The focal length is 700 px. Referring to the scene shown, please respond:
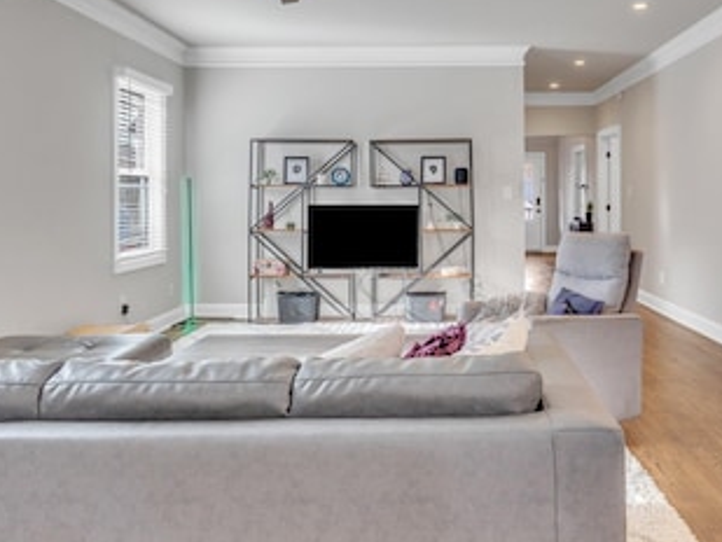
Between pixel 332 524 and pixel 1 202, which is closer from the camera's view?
pixel 332 524

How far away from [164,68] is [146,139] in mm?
704

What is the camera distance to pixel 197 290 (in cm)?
719

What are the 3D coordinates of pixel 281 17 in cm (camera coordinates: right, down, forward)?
(-63, -207, 565)

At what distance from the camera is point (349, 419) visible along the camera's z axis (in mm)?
1644

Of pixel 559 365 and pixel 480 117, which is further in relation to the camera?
pixel 480 117

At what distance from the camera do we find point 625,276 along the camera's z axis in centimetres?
384

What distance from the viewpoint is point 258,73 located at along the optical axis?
6919 mm

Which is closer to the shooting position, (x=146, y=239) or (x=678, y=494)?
(x=678, y=494)

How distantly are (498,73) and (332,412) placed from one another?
5.70 m

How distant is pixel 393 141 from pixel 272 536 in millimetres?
5556

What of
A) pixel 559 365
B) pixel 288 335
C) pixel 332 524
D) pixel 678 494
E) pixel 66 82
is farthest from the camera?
pixel 66 82

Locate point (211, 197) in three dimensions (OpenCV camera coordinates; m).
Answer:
(-1.45, -0.75, 7.11)

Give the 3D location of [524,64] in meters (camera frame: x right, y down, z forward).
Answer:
(1.76, -2.21, 7.19)

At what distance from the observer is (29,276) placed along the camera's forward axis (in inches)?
181

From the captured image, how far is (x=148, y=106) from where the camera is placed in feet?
21.0

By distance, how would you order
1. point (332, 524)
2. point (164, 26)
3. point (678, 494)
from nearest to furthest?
point (332, 524)
point (678, 494)
point (164, 26)

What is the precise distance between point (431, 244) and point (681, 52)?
3.01 m

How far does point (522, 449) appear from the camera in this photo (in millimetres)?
1526

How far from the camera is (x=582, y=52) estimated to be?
684cm

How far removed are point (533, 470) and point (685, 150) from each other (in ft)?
18.6

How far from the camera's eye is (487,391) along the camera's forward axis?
5.30 ft

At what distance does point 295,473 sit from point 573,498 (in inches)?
23.5
